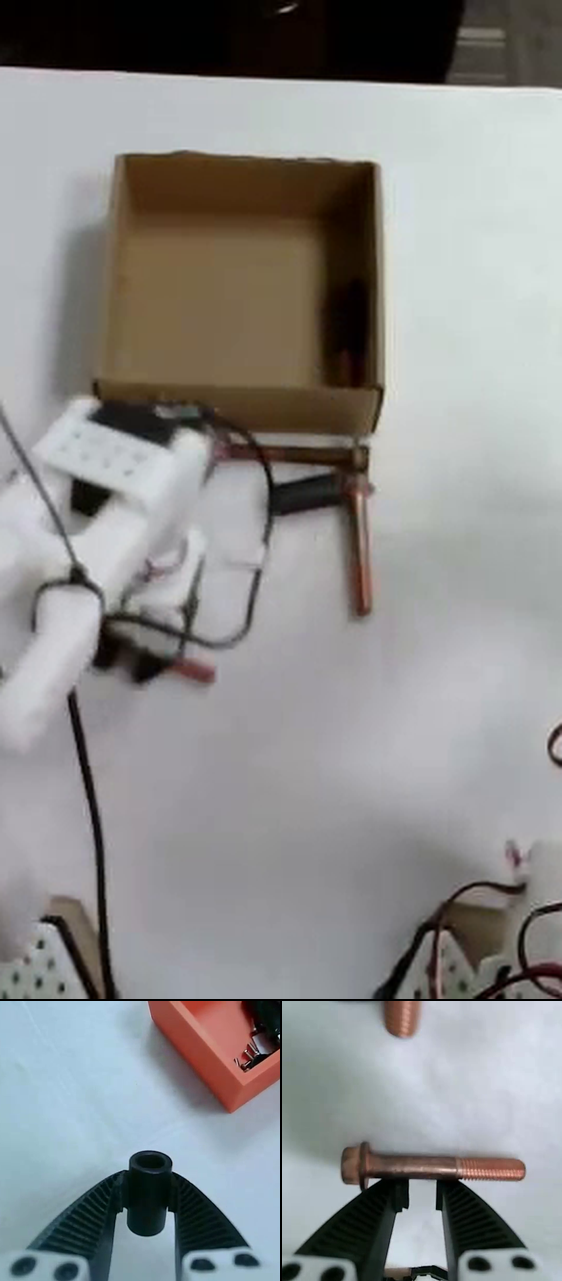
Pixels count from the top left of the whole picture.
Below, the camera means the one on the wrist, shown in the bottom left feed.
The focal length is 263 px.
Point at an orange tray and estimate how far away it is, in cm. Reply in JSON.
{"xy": [195, 1054], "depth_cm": 17.8}
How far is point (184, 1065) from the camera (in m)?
0.204
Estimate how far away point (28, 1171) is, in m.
0.204
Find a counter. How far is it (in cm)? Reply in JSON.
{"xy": [52, 1088], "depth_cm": 21.6}
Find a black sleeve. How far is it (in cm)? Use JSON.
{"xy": [149, 1177], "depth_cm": 11.8}
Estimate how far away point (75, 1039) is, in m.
0.222
